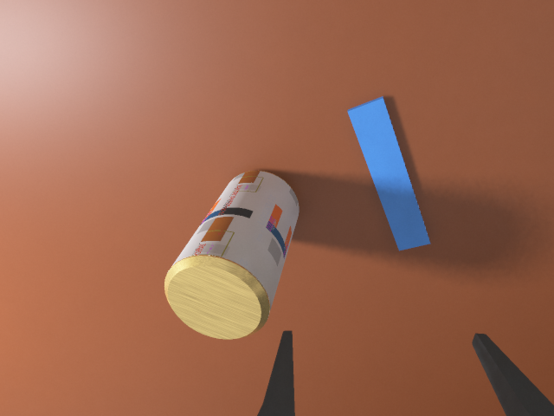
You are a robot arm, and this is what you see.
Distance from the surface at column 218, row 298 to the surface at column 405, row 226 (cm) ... 17 cm
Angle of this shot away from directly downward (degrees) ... 33°
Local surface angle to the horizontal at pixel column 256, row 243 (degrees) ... 90°
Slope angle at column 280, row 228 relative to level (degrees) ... 90°
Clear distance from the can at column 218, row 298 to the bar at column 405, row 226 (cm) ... 6 cm
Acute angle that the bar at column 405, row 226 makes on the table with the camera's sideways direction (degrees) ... 65°
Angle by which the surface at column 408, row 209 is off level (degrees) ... 0°
